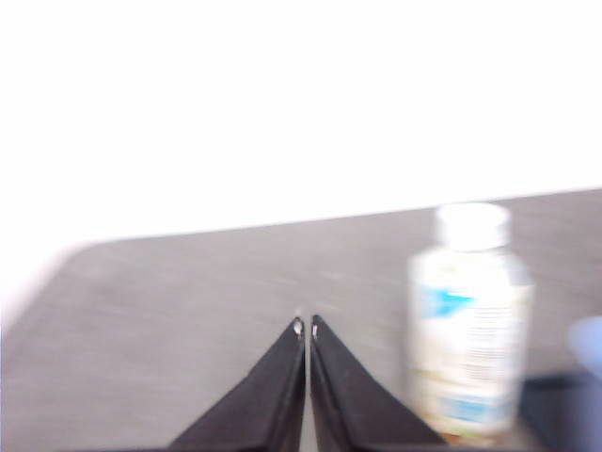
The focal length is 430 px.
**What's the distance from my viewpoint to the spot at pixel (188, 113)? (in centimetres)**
I'd estimate 66.0 centimetres.

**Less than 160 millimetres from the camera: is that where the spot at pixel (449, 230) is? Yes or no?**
No

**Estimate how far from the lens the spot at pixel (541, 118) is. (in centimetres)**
About 71.4 centimetres.

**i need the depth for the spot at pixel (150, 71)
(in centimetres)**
It's 62.6 centimetres away.

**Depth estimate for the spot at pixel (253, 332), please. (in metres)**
I'd say 0.506 metres.

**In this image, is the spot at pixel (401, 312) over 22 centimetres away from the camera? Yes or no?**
Yes

